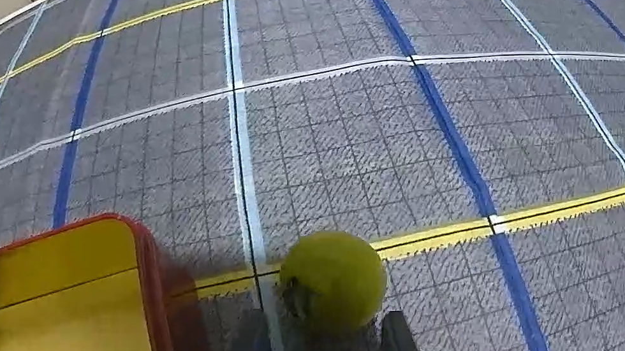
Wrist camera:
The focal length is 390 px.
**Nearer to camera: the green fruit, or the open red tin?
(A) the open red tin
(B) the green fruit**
B

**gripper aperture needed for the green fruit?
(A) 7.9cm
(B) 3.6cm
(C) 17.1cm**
B

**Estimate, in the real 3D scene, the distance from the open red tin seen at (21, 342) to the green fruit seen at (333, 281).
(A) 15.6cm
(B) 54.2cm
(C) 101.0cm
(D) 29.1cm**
A

